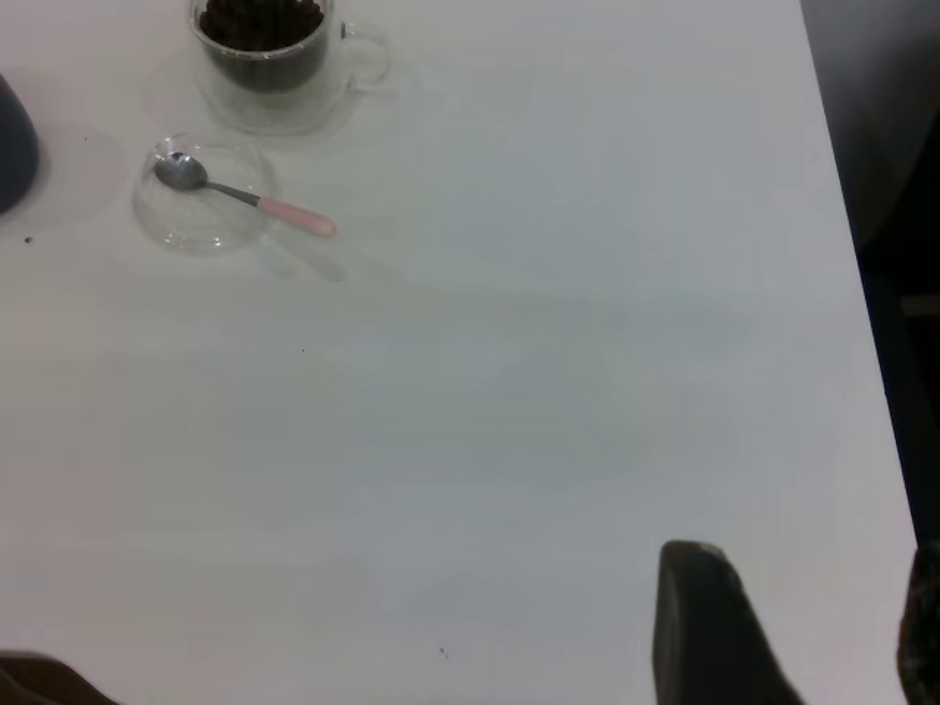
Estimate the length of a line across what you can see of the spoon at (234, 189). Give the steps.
Real size ≈ 11.6 cm
Endpoints: (156, 163), (332, 222)
Size in the image = sqrt((332 - 156)^2 + (222 - 163)^2) = 186 px
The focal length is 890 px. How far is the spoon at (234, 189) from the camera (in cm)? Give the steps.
Depth = focal length * real size / size in the image = 890 * 11.6 / 186 = 55.5 cm
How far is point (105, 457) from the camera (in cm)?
47.0
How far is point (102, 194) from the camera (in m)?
0.54
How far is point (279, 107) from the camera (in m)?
0.58
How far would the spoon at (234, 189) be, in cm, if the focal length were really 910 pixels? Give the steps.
Depth = focal length * real size / size in the image = 910 * 11.6 / 186 = 56.8 cm
